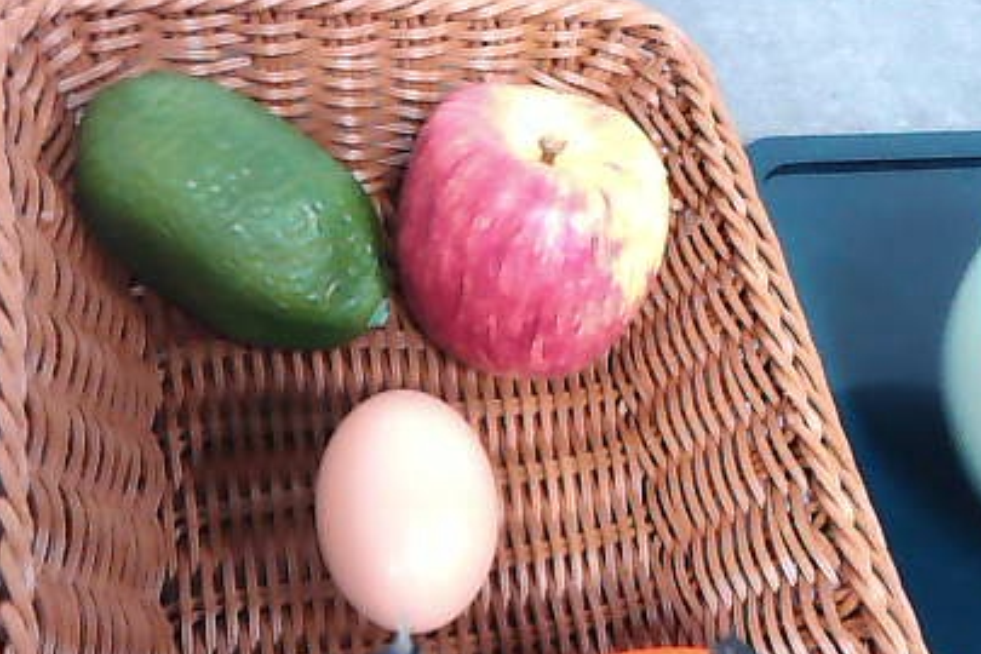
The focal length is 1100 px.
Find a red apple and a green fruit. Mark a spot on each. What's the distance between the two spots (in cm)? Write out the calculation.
Red apple: at (531, 231), depth ≈ 26.1 cm
Green fruit: at (214, 199), depth ≈ 25.9 cm
Difference in the image plane ≈ 7.5 cm
Depth difference = 26.1 - 25.9 = 0.2 cm
Straight-line distance = sqrt(difference in the image plane^2 + depth difference^2) = sqrt(7.5^2 + 0.2^2) = 7.5 cm
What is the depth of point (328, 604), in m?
0.280
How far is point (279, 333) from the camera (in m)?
0.279
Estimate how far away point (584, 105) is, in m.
0.293
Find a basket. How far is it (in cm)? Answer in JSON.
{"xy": [153, 616], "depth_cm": 25.7}
